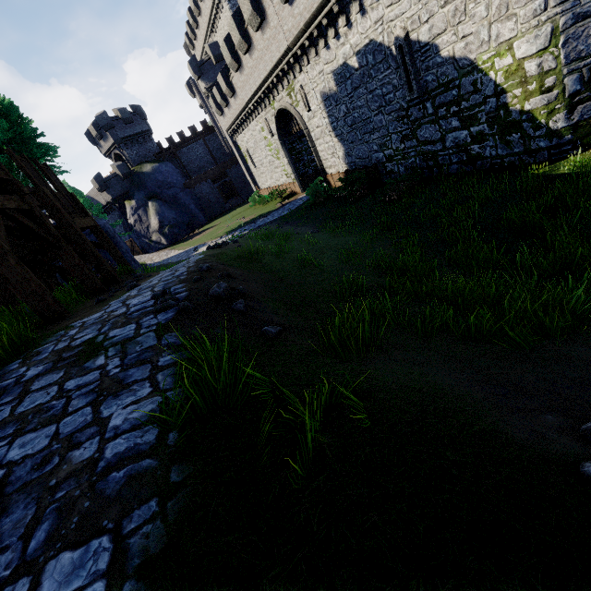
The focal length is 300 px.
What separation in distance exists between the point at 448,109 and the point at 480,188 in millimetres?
3987

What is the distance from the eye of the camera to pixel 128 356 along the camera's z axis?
322 cm

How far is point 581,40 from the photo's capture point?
311 inches

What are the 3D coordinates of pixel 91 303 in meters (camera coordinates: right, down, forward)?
(-4.56, 0.18, 6.62)

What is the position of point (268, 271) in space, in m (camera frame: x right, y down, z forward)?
(-0.59, -0.51, 6.36)

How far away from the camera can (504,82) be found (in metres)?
9.44

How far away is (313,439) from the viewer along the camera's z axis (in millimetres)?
1831

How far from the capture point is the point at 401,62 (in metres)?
11.9

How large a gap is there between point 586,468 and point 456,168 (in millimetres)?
13689

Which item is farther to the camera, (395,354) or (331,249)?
(331,249)

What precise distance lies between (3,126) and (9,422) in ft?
90.9

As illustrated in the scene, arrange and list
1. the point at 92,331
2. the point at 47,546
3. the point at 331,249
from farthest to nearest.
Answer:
the point at 331,249
the point at 92,331
the point at 47,546

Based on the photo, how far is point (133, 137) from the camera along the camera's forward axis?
40.7m

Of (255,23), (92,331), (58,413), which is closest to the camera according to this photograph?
(58,413)

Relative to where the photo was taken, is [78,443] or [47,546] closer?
[47,546]

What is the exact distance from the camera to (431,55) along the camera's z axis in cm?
1086

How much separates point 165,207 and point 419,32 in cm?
3560

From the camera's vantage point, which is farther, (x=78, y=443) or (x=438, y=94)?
(x=438, y=94)

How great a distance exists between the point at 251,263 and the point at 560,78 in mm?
10291

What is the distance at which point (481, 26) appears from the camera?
360 inches

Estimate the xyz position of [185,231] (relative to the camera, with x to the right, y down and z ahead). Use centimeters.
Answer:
(-1465, -852, 3922)

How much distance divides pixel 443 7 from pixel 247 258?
35.3 ft

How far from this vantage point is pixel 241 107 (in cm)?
2672
